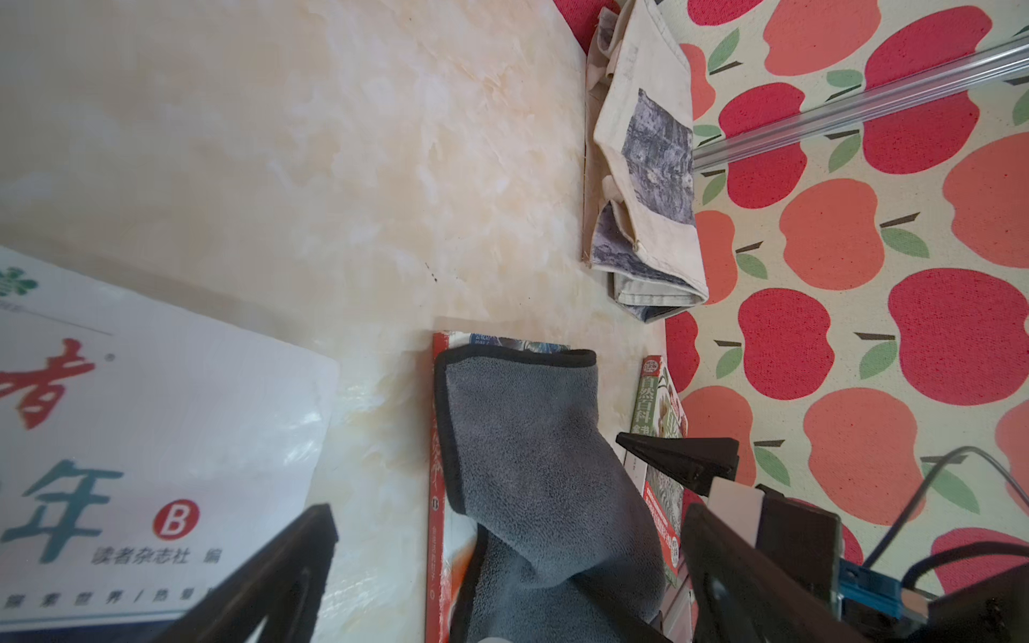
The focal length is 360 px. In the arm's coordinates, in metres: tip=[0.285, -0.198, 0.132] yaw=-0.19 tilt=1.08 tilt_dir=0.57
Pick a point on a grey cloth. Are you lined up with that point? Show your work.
Grey cloth: pixel (528, 474)
Going straight down, the gripper lands at: (299, 462)
Gap right in the image ≈ 0.110 m
Gap up in the image ≈ -0.017 m
Image right, in the arm's axes = (cos(yaw), sin(yaw)) = (cos(-0.19), sin(-0.19)) = (0.982, -0.189)
Image up, in the arm's axes = (-sin(yaw), cos(yaw)) = (0.189, 0.982)
Move = gap right × image right + gap up × image up = 0.110 × (0.982, -0.189) + (-0.017) × (0.189, 0.982) = (0.105, -0.037) m
Goal = tip + move = (0.285, -0.198) + (0.105, -0.037) = (0.390, -0.235) m
Distance to move = √(0.105² + (-0.037)²) = 0.111 m
Lined up (within 0.02 m)? 0.111 ≥ 0.02, so no
